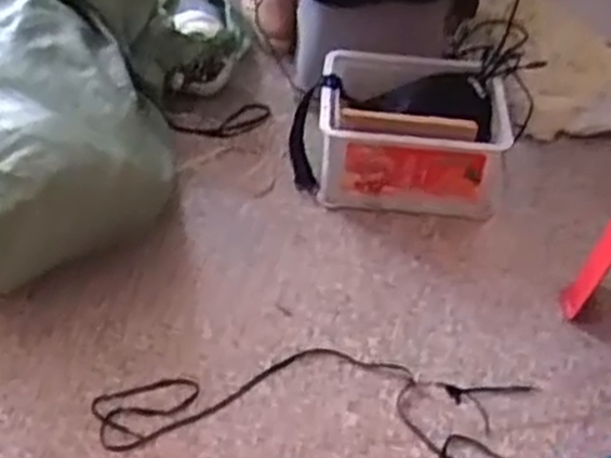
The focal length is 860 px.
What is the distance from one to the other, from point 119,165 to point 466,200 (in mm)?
545

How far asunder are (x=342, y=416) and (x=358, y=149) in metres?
0.418

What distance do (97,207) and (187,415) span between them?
0.289m

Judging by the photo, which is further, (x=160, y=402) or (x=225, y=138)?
(x=225, y=138)

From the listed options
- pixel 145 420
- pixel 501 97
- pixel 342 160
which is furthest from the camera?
pixel 501 97

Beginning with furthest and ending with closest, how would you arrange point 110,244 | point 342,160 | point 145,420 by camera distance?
point 342,160, point 110,244, point 145,420

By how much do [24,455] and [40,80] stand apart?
0.483m

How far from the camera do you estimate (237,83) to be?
153.2 cm

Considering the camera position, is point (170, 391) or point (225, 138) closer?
point (170, 391)

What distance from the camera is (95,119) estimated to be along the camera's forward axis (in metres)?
1.180

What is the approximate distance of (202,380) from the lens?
1103 mm

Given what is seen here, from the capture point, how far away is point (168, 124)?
146.1 centimetres

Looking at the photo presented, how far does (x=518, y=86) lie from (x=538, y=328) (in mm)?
473

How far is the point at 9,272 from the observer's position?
3.579 ft

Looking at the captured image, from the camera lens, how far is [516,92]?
4.821 ft

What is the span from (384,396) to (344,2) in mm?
724

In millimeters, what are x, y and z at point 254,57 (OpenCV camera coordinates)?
(-96, -322, 1611)

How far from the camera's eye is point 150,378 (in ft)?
3.655

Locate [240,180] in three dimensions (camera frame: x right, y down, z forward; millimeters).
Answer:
(-107, -79, 1413)

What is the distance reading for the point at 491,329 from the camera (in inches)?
46.95

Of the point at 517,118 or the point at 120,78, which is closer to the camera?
the point at 120,78

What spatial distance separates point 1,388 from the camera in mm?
1095

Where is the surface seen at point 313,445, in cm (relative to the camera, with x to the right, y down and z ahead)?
(0.9, 26.7, 105.5)
